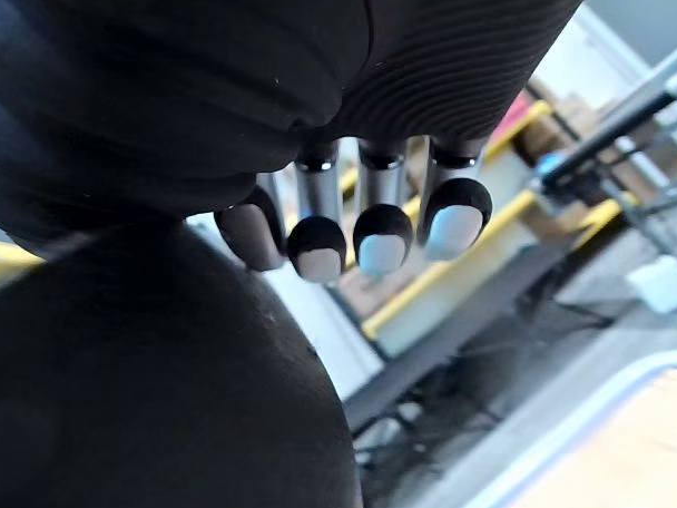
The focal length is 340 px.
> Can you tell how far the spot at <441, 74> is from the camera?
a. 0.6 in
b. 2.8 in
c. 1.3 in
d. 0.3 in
b
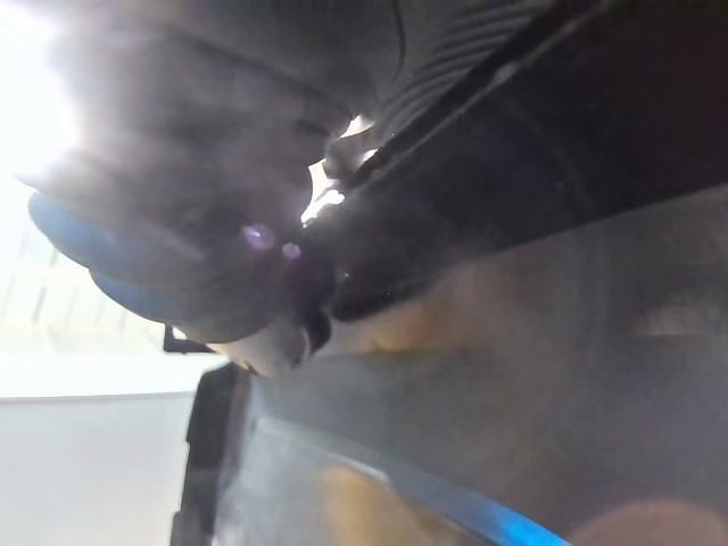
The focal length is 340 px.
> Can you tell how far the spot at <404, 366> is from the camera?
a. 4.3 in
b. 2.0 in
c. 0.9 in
a
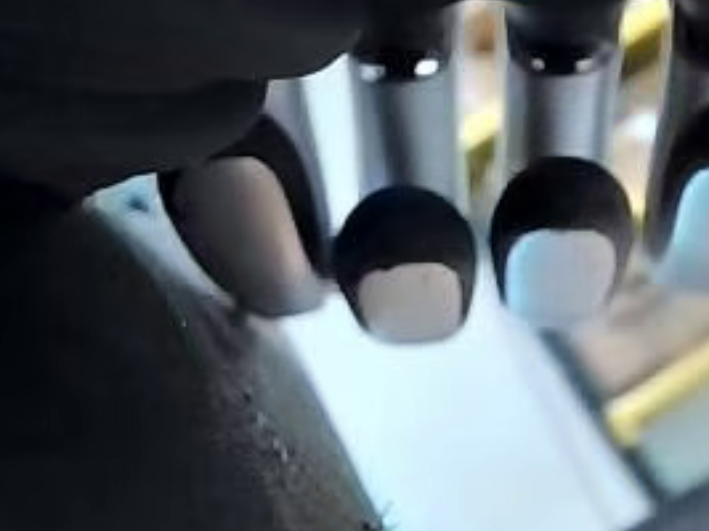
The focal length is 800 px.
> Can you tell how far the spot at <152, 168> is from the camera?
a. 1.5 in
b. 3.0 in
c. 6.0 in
b
